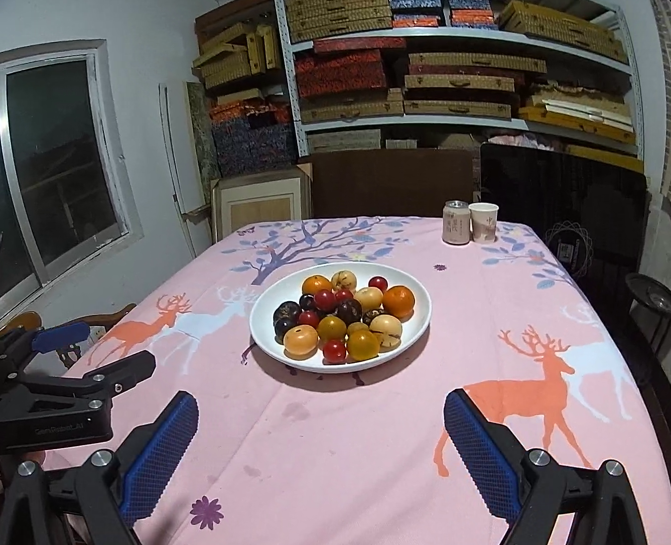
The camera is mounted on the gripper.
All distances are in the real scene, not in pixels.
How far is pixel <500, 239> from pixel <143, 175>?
Looks like 161.9 cm.

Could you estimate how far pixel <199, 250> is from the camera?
That's 180.6 cm.

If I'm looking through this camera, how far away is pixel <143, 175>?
The camera is 135.0 cm from pixel <143, 175>.

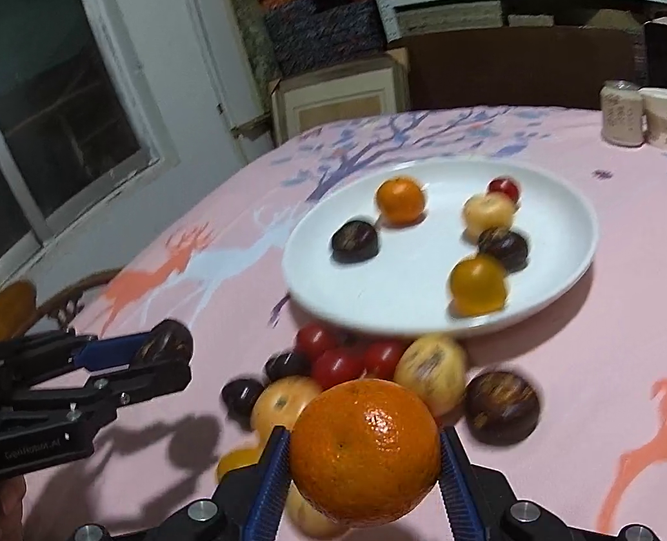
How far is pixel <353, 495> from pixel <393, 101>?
Looks like 151.1 cm.

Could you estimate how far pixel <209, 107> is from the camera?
That's 153.8 cm.

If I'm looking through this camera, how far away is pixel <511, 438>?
The camera is 17.7 cm from pixel <511, 438>.

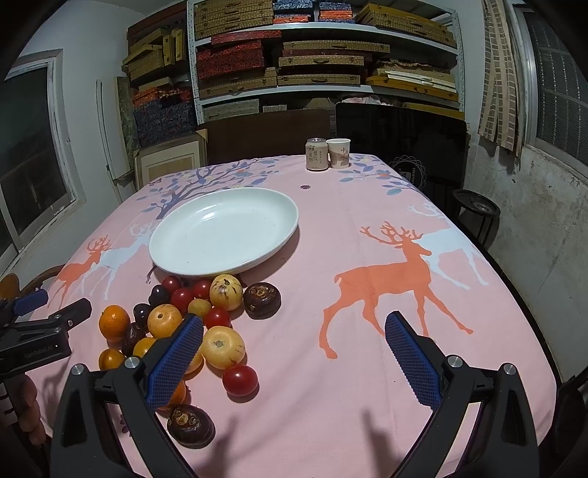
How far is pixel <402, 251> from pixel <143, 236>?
Looks like 49.3 cm.

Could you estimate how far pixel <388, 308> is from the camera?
That's 23.7 cm.

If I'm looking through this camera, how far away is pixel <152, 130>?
The camera is 133.6 cm from pixel <152, 130>.

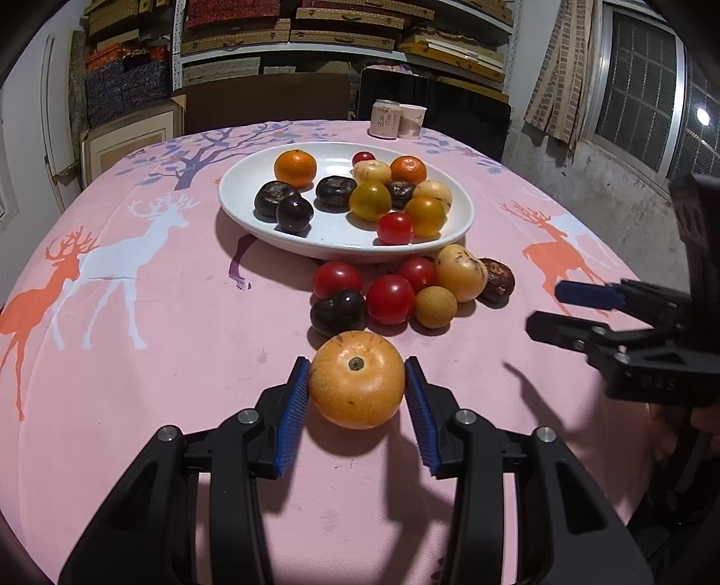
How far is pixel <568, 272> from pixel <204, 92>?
Looks like 149.7 cm.

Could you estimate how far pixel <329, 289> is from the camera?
That's 16.7 cm.

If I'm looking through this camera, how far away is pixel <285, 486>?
The camera is 10.0 cm from pixel <285, 486>.

